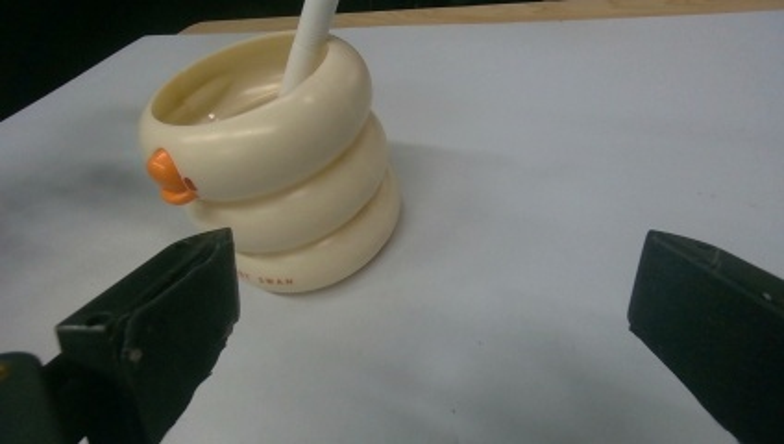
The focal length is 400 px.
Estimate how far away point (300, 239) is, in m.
0.172
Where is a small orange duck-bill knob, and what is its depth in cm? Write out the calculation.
Position in the image: (178, 189)
Edges: (150, 157), (187, 203)
Span in the image = √((187 − 150)² + (203 − 157)²) = 59 px
Actual span ≈ 2.1 cm
Depth = focal length × actual span ÷ span in the image = 400 × 2.1 ÷ 59 = 14.2 cm
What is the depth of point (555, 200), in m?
0.216
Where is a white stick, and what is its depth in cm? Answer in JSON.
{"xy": [298, 67], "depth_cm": 17.0}
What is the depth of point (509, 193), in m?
0.227
